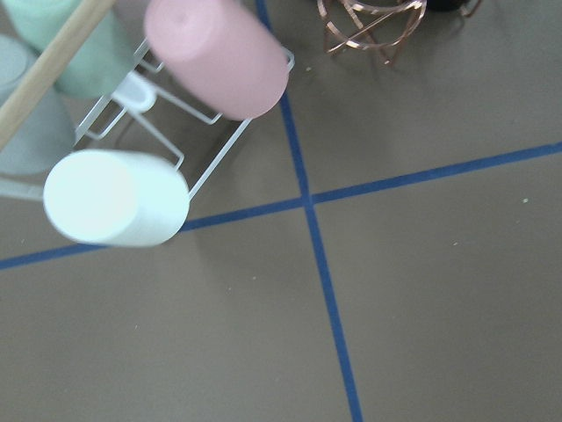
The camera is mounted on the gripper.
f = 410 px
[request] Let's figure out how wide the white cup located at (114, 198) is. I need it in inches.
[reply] 2.3
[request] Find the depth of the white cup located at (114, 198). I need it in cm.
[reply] 24.0
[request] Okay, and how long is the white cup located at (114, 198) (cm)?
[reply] 9.8
